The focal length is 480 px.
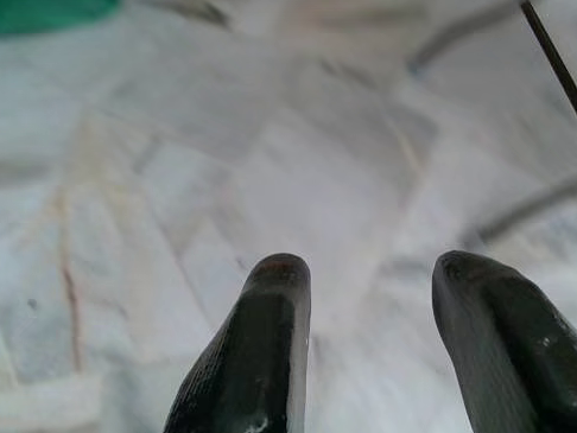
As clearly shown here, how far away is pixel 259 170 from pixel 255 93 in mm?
190

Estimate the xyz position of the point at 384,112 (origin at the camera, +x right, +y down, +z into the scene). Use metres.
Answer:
(0.184, -0.201, 0.921)

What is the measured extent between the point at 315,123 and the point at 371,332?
41.7cm

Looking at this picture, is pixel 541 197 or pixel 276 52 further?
pixel 276 52

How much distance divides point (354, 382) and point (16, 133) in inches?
33.89

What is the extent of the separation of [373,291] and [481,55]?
21.46 inches

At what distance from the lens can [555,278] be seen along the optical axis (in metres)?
0.734

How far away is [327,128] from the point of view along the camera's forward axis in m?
0.923

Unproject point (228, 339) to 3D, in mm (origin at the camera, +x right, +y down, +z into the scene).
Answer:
(-8, 17, 66)

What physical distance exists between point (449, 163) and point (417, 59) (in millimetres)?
256

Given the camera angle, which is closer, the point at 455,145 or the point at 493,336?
the point at 493,336

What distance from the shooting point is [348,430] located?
2.207 ft

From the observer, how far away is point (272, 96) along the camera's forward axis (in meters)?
0.981

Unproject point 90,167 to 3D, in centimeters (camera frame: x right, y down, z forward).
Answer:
(-38.7, -9.5, 97.0)

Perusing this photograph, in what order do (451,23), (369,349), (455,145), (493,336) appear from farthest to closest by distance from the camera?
(451,23)
(455,145)
(369,349)
(493,336)

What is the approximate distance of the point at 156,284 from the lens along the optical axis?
33.01 inches

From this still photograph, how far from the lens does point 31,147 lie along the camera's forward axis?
1.020 m

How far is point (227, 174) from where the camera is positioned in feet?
2.980

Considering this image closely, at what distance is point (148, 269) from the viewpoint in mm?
851

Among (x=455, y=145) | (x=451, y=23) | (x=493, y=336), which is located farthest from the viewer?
(x=451, y=23)

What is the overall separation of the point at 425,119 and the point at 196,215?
1.524 ft

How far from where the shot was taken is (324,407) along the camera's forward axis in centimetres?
69.4
